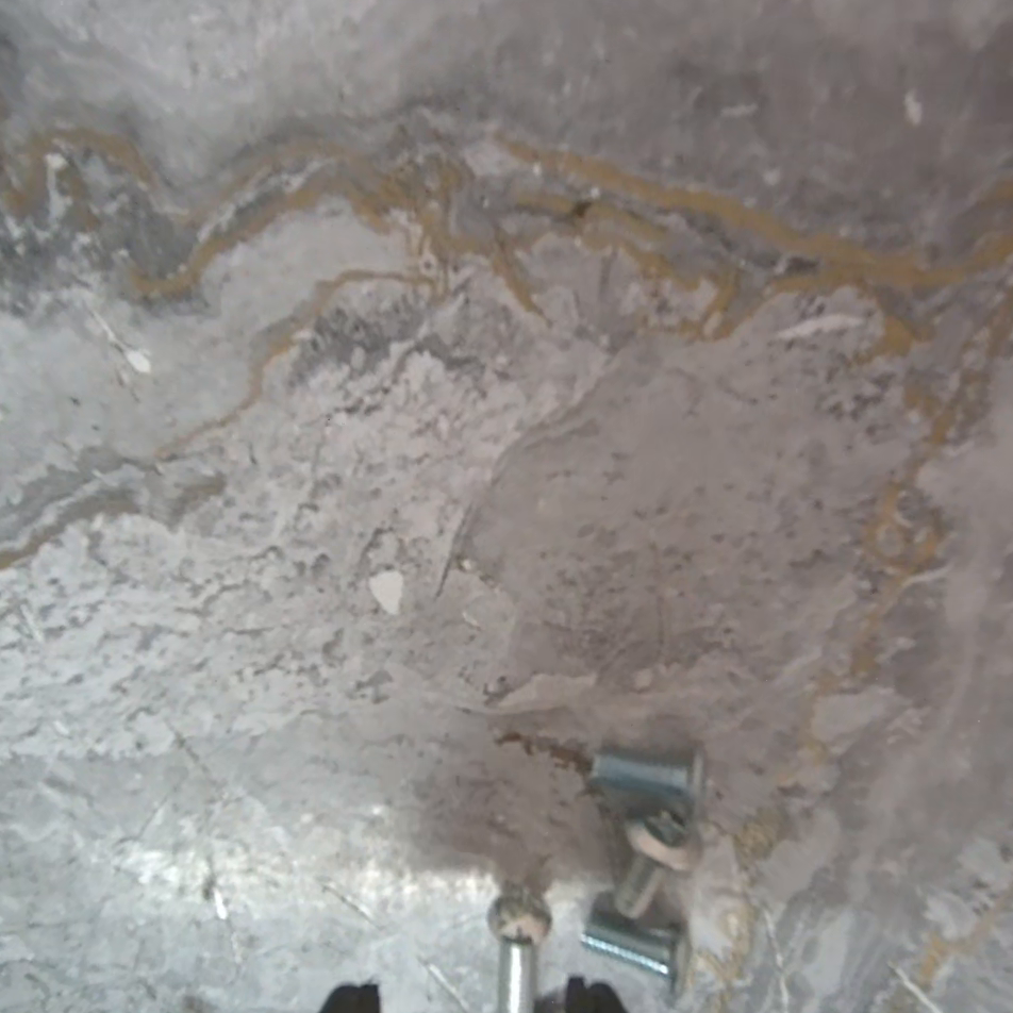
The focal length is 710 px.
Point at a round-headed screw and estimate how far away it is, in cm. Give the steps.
Pixel: (650, 948)
Opposite edges: (591, 913), (689, 969)
Size in the image = √((689 - 591)² + (969 - 913)²) = 113 px
Physical size ≈ 1.8 cm
Distance = focal length · physical size / size in the image = 710 · 1.8 / 113 = 11.3 cm
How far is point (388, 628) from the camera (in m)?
0.109
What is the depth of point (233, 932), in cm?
12.3
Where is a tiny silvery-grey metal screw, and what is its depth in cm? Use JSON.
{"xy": [515, 912], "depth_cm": 11.7}
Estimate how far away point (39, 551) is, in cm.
11.2
